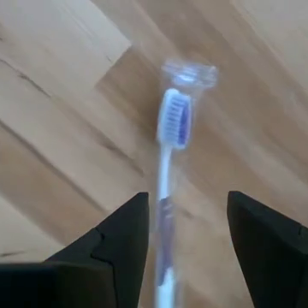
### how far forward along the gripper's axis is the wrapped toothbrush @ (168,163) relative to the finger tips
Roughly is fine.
Approx. 7 cm.

